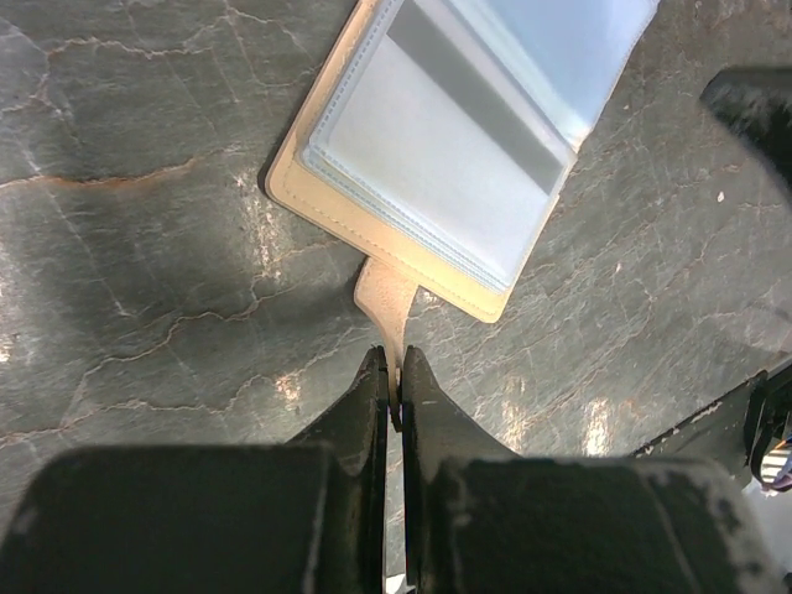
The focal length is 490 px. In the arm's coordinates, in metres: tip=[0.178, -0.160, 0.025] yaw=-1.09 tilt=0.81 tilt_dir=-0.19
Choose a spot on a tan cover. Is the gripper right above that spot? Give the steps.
Tan cover: at (292, 185)
Going straight down, the gripper lands at: (368, 345)
Error right in the picture ≈ -0.024 m
Error up in the picture ≈ 0.053 m
Picture right, in the arm's axes = (cos(yaw), sin(yaw)) = (cos(-1.09), sin(-1.09)) = (0.462, -0.887)
Picture up, in the arm's axes = (-sin(yaw), cos(yaw)) = (0.887, 0.462)
Move = error right * picture right + error up * picture up = -0.024 * (0.462, -0.887) + 0.053 * (0.887, 0.462) = (0.036, 0.046) m
Goal = tip + move = (0.178, -0.160) + (0.036, 0.046) = (0.214, -0.114) m
Length of the move = sqrt(0.036^2 + 0.046^2) = 0.058 m
Lined up (within 0.02 m)? 0.058 >= 0.02, so no
